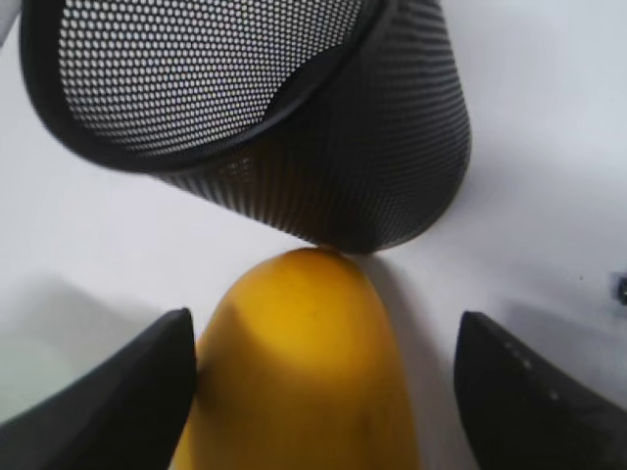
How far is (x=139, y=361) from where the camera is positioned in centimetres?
9.2

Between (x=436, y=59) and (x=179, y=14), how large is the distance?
0.247ft

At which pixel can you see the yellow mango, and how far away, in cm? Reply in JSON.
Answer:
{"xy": [304, 372], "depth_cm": 10.6}

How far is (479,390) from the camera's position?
0.345ft

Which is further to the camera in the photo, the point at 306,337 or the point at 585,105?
the point at 585,105

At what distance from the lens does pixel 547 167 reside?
0.147 m

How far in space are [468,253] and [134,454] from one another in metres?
0.107

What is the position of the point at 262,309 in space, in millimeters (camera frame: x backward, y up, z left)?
(-117, -23, 13)

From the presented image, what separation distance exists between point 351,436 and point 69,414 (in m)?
0.055

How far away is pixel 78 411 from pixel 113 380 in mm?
10

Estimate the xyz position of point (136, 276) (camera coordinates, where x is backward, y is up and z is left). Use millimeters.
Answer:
(-198, -24, 72)

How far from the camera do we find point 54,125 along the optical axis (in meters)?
0.092

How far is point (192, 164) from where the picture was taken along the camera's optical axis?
7.7 centimetres

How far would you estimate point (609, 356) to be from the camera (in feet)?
0.426

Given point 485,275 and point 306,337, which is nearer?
point 306,337

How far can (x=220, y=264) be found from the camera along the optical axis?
0.184 m

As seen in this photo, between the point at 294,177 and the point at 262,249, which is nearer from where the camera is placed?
the point at 294,177

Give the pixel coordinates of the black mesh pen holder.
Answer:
(322,165)

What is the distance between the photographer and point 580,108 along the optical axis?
14.7cm
